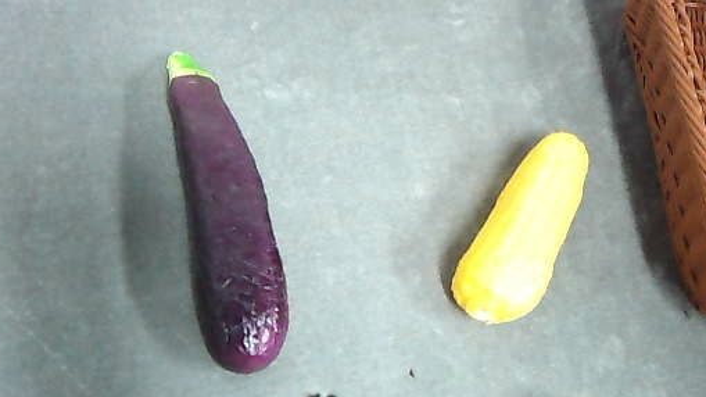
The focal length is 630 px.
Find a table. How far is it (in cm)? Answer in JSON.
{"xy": [7, 233], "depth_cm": 28.9}
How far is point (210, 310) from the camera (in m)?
0.28
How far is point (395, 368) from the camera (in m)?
0.32
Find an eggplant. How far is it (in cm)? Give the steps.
Location: (229, 221)
Endpoints: (187, 216), (267, 205)
Size in pixels = sqrt((267 - 187)^2 + (216 - 205)^2) = 81 px
True size ≈ 3.8 cm
Depth = focal length * true size / size in pixels = 630 * 3.8 / 81 = 29.6 cm
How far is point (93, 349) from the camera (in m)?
0.28
